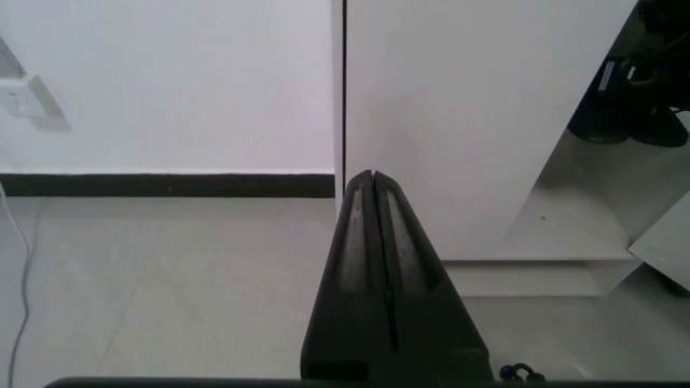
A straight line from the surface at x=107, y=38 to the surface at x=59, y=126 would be 22.2 centimeters long.
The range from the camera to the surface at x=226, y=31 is 51.9 centimeters.
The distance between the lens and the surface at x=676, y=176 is 45.7 centimeters.
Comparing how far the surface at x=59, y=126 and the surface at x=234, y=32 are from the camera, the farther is the surface at x=59, y=126.
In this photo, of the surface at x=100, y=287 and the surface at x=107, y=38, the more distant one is the surface at x=100, y=287.
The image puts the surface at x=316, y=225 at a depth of 70.2 centimeters.
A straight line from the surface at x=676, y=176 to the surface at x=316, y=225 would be 56.2 centimeters long.
